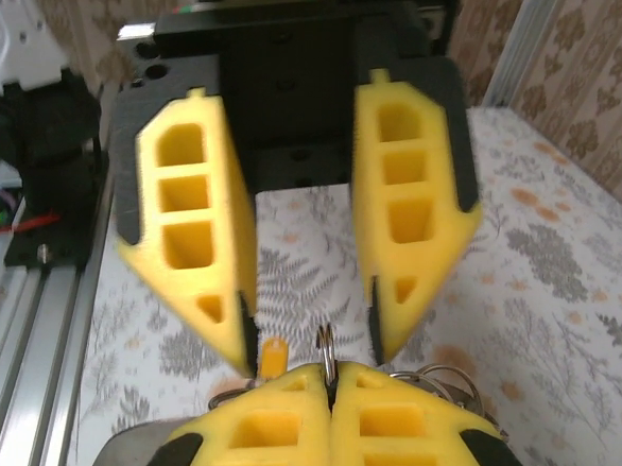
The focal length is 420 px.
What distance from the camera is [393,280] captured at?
89mm

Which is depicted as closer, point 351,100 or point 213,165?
point 213,165

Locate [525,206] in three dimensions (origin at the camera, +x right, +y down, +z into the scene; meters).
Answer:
(0.302, -0.037, 0.569)

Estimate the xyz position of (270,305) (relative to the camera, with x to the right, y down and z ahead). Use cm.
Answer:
(-3.9, 6.9, 40.0)

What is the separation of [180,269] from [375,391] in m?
0.051

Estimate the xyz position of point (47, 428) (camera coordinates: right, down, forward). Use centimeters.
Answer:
(-18.9, 14.0, 30.3)

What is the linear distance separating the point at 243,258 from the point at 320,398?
40 millimetres

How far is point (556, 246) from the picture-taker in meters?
0.511

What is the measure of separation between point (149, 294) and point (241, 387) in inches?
5.15

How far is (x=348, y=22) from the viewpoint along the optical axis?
108 millimetres

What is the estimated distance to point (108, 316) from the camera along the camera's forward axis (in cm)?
37.2

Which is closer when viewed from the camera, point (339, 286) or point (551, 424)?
point (551, 424)

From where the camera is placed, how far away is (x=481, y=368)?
373 mm

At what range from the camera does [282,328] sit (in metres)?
0.382

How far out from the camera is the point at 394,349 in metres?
0.088

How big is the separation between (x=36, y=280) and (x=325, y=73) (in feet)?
1.270

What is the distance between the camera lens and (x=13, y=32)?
1.077ft

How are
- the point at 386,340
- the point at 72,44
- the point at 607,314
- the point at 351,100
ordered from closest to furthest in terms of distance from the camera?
the point at 386,340 → the point at 351,100 → the point at 607,314 → the point at 72,44

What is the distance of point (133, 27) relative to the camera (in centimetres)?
12.0

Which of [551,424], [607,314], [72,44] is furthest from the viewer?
[72,44]

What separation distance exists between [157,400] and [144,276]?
275mm

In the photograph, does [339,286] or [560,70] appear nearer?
[339,286]

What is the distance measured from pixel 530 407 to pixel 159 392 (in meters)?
0.309
